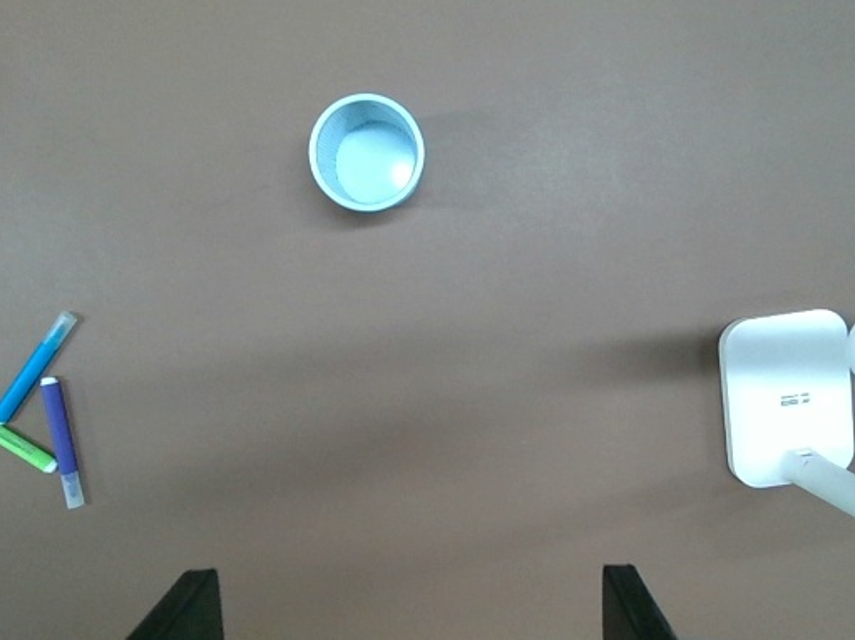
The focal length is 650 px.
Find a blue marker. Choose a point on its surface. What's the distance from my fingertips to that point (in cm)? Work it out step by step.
Where the fingertips would meet: at (413, 577), depth ≈ 16.4 cm
Blue marker: at (52, 388), depth ≈ 62.1 cm
Ahead = object depth - fingertip depth = 62.1 - 16.4 = 45.7 cm
Right of the fingertips ≈ -37.9 cm
Down from the fingertips ≈ -1.5 cm
Straight-line distance = √(ahead² + right² + down²) = √(45.7² + (-37.9)² + (-1.5)²) = 59.4 cm
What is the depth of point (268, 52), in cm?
59.0
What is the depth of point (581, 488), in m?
0.649
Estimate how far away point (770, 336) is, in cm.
61.2
